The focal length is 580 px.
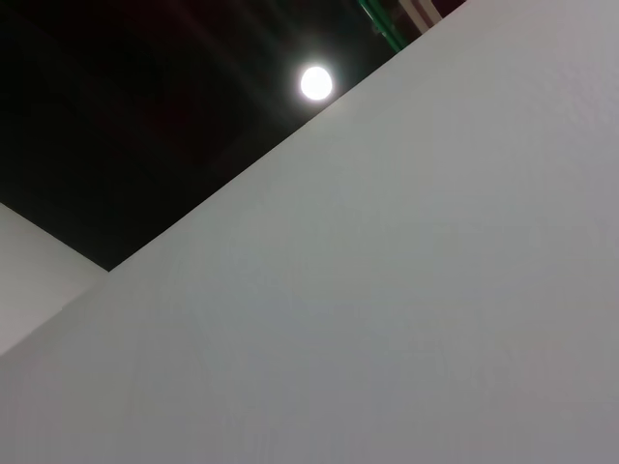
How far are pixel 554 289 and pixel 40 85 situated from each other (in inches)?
150.04

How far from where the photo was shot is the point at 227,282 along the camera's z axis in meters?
1.02

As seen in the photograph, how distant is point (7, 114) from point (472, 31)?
11.600 ft

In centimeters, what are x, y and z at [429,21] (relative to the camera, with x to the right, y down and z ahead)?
(56.0, -104.2, 290.2)

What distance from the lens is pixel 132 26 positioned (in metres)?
3.55

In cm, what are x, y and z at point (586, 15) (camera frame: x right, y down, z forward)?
(39.4, -31.7, 86.1)

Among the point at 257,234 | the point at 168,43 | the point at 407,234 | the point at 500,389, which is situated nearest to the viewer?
the point at 500,389

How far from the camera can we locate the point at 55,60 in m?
3.62

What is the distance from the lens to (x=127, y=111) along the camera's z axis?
380.3 cm

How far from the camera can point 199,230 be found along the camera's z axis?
1.29 metres

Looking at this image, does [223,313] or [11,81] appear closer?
[223,313]

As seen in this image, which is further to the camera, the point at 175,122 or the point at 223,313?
the point at 175,122

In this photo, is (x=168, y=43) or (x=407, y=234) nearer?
(x=407, y=234)

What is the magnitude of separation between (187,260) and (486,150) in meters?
0.67

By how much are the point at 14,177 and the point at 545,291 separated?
4116 millimetres

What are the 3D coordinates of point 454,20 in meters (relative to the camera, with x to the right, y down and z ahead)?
(0.275, -0.424, 1.175)

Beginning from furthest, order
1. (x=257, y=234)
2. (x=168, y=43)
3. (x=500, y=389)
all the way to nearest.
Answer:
(x=168, y=43)
(x=257, y=234)
(x=500, y=389)

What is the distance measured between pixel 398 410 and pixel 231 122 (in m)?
3.48

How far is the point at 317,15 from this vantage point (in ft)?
11.69

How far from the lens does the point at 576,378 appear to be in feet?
1.62

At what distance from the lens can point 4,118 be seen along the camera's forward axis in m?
3.78

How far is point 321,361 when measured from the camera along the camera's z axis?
0.71 metres

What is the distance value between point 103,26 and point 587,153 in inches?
137.07
